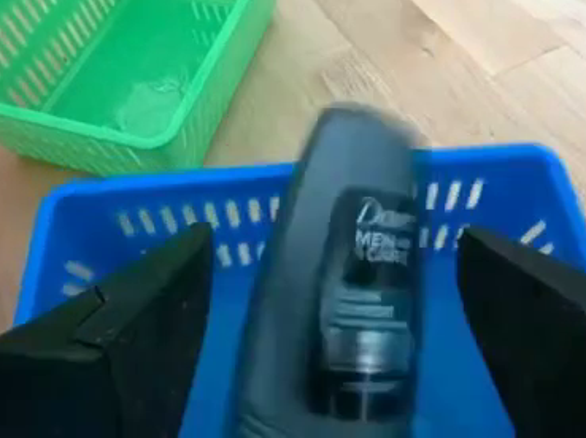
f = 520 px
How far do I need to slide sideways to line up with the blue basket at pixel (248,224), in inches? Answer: left by 0.8 inches
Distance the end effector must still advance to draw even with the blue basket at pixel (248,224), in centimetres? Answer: 5.7 centimetres
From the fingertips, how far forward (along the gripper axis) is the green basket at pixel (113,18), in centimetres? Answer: 20.9 centimetres
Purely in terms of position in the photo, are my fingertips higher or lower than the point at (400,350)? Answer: higher
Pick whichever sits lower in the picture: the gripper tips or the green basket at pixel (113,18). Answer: the gripper tips
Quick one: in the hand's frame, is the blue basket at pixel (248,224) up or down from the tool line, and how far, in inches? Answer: down by 1.0 inches
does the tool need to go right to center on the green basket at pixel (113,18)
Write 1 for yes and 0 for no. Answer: 0
